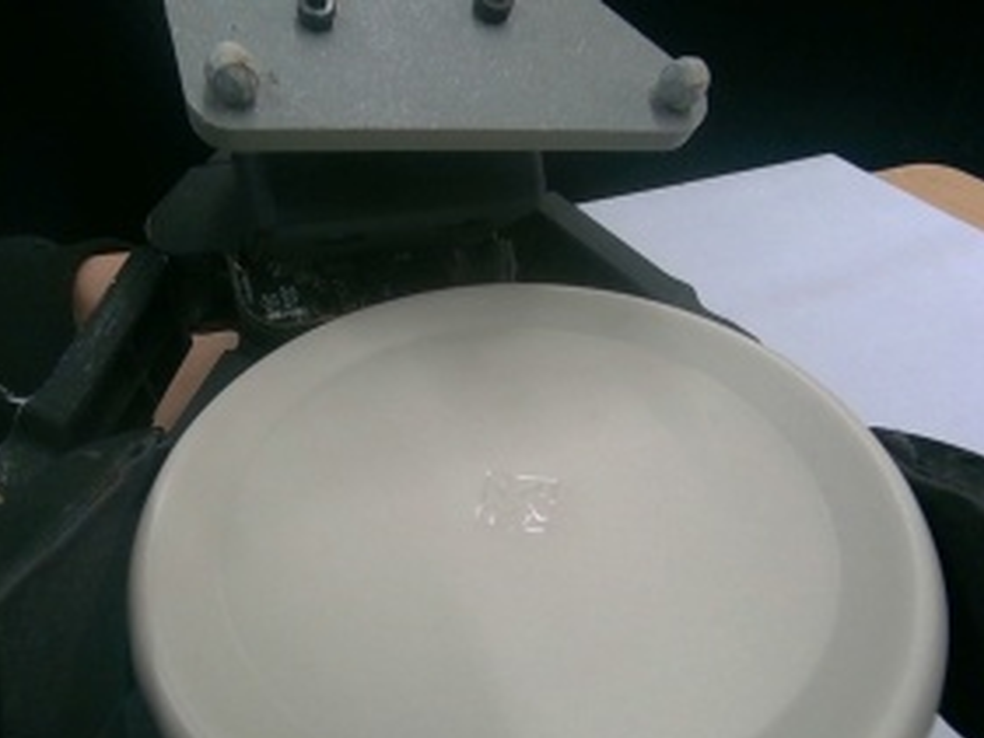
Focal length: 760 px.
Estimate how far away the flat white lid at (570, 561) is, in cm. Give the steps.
Physical size ≈ 7.5 cm
Opposite edges: (134, 561), (936, 561)
Apparent size = 936 - 134 = 802 px
Distance from the camera = focal length · physical size / apparent size = 760 · 7.5 / 802 = 7.1 cm
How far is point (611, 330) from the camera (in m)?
0.093
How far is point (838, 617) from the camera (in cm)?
6.7
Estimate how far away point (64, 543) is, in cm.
6.6
